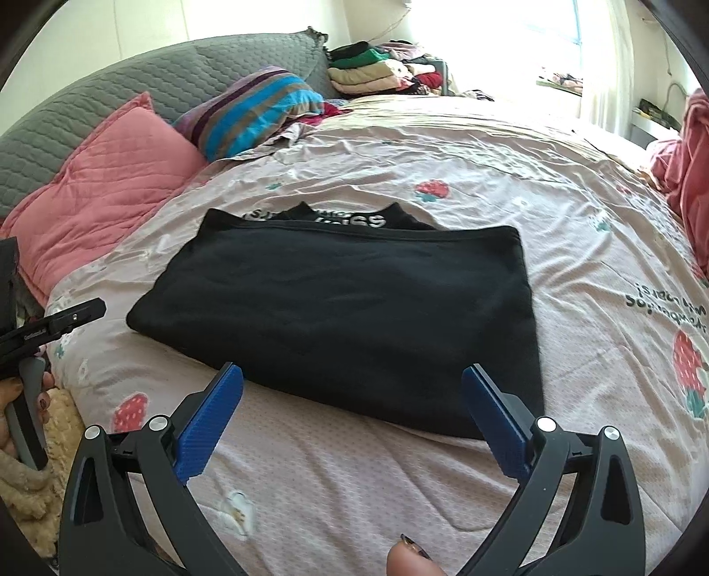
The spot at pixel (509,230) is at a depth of 10.0 inches.
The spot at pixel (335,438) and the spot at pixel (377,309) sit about 4.0 inches from each other.
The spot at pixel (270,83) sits 29.7 inches from the camera.
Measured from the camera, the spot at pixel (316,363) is 7.1 inches away.
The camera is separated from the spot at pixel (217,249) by 12.3 inches.
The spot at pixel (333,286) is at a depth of 9.2 inches.
